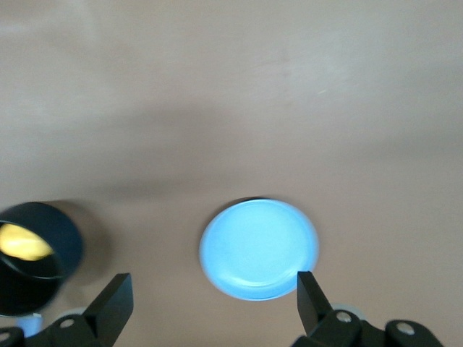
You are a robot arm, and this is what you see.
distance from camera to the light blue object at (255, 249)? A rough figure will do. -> about 50 cm
